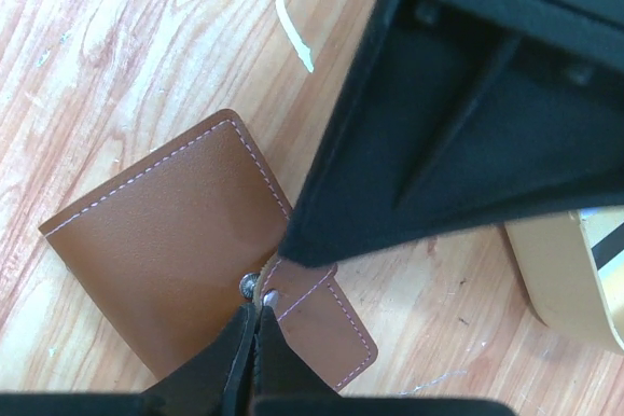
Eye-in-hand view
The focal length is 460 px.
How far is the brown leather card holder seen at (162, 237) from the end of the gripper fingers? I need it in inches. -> 1.5
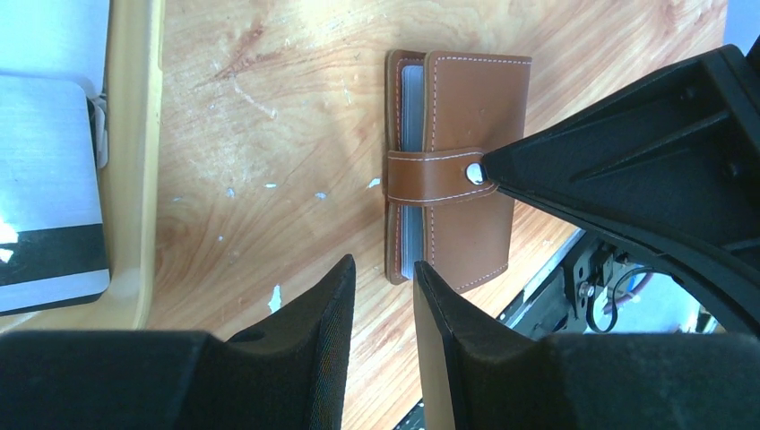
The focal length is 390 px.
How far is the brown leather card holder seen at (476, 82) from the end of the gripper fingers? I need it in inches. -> 3.3
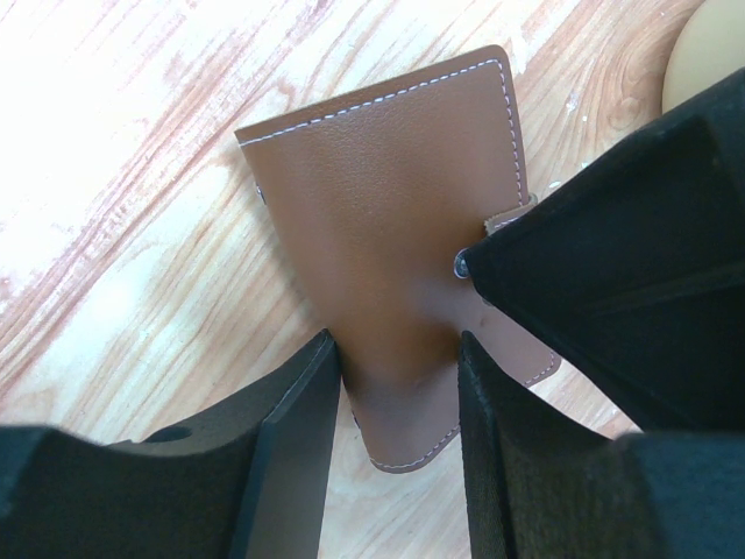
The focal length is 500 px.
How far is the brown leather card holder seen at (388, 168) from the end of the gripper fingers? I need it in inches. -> 2.2
